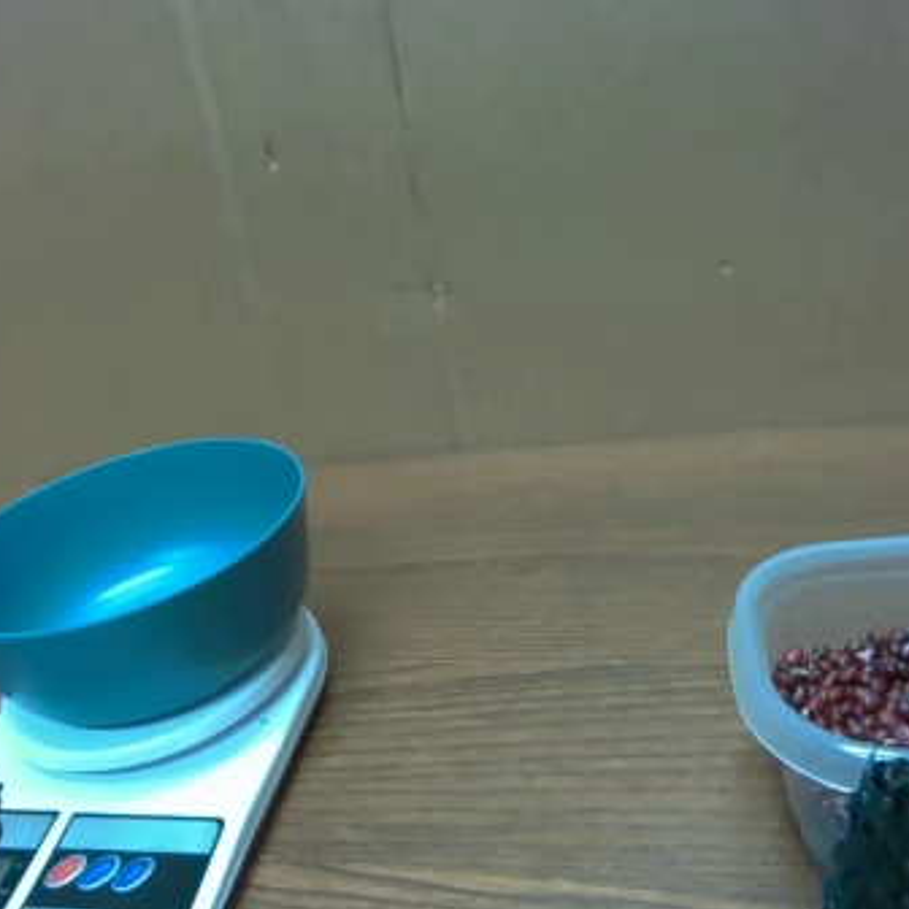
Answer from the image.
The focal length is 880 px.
how far is the white scale at (136, 802) away from the gripper tips
Give it in centimeters. Answer in JSON.
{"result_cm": 29}
how much to nudge the hand left or right for the bowl at (190, 531)
Give it in centimeters. Answer in JSON. Count right as positive.
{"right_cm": -13}
